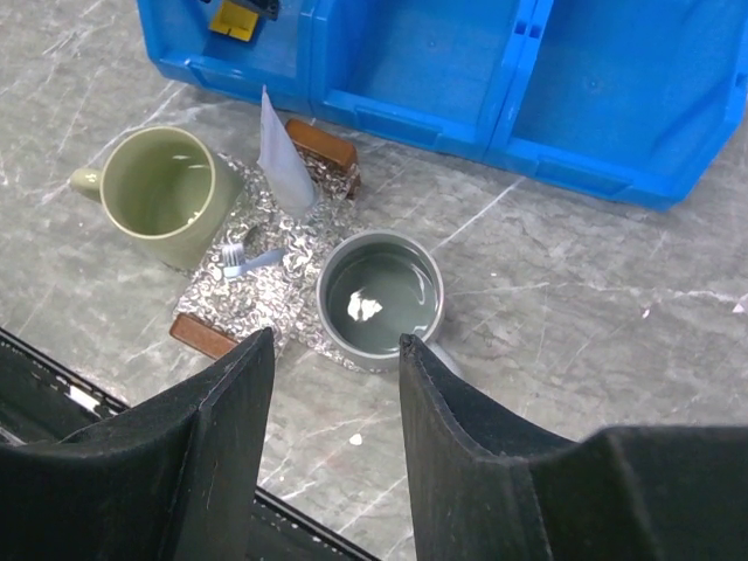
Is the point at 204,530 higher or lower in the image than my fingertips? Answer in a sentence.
The point at 204,530 is lower in the image.
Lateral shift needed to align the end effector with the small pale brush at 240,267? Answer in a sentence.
Centering the tool tip on the small pale brush at 240,267 calls for a sideways translation of 8.1 centimeters to the left.
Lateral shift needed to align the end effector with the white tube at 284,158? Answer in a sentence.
Centering the tool tip on the white tube at 284,158 calls for a sideways translation of 3.9 centimeters to the left.
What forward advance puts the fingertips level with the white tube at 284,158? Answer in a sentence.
The axial distance from the jaws to the white tube at 284,158 is 18.9 centimeters.
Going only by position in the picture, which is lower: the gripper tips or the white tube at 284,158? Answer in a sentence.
In the picture, the gripper tips appear lower than the white tube at 284,158.
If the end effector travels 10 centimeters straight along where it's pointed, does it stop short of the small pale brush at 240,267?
Yes.
